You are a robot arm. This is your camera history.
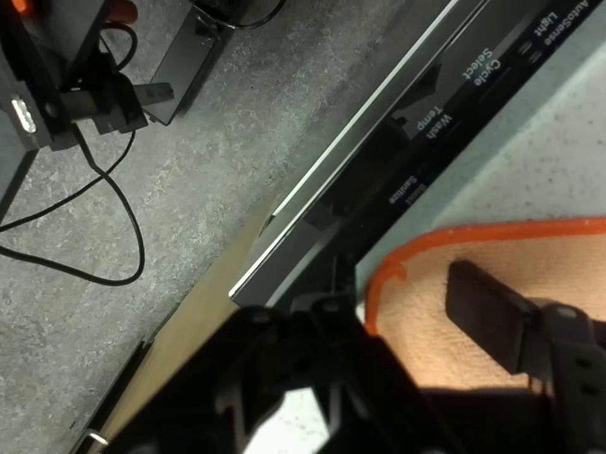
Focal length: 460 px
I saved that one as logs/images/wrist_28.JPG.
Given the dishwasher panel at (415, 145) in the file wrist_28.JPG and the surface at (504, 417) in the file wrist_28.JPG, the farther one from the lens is the dishwasher panel at (415, 145) in the file wrist_28.JPG.
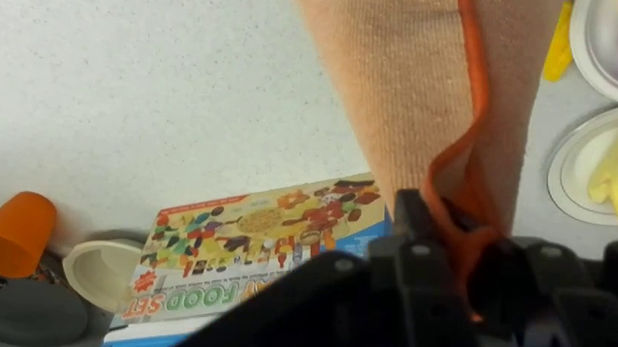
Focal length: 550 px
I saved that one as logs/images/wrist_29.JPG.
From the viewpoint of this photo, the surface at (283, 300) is 10.8 cm away.
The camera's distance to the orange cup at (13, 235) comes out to 61.6 cm.
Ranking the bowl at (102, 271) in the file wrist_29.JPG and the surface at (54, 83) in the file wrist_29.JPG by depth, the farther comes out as the bowl at (102, 271) in the file wrist_29.JPG.
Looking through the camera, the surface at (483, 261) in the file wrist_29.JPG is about 12.6 cm away.
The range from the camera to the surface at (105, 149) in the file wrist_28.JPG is 109.2 cm.
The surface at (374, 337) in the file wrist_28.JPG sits 10.4 cm from the camera.
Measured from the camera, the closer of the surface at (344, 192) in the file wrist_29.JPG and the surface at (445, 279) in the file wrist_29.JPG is the surface at (445, 279) in the file wrist_29.JPG.
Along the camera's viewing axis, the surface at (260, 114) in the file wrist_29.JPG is 55.7 cm out.
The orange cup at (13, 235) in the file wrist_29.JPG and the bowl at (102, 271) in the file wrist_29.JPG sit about 14.4 cm from each other.
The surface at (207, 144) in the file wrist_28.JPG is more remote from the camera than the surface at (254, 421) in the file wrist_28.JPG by 97.5 cm.
